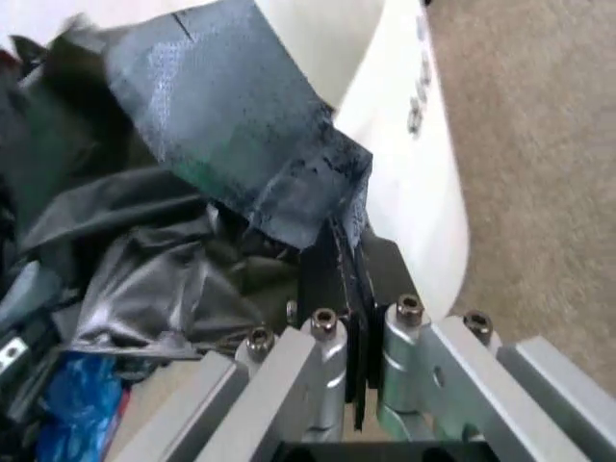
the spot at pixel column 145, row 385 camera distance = 621 mm
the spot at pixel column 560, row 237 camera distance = 304 mm
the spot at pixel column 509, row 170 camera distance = 354 mm
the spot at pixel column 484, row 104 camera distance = 398 mm
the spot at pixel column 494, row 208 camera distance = 350 mm
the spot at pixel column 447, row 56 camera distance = 457 mm
